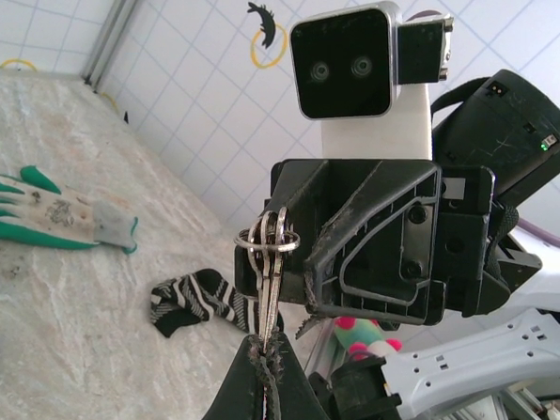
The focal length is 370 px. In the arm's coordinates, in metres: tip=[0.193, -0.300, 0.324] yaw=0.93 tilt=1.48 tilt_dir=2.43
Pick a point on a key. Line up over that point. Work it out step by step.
Key: at (268, 287)
Spot straight below the gripper: below the image
Error right in the image: about -0.006 m
Error up in the image: about 0.013 m
Image right, in the arm's axes = (cos(yaw), sin(yaw)) = (cos(0.93), sin(0.93)) = (0.598, 0.802)
Image up, in the arm's axes = (-sin(yaw), cos(yaw)) = (-0.802, 0.598)
Move = error right * image right + error up * image up = -0.006 * (0.598, 0.802) + 0.013 * (-0.802, 0.598) = (-0.014, 0.003) m
Target = tip + move = (0.193, -0.300) + (-0.014, 0.003) = (0.179, -0.297) m
Distance to move = sqrt((-0.014)^2 + 0.003^2) = 0.014 m
Already lined up (within 0.02 m)? 0.014 < 0.02, so yes
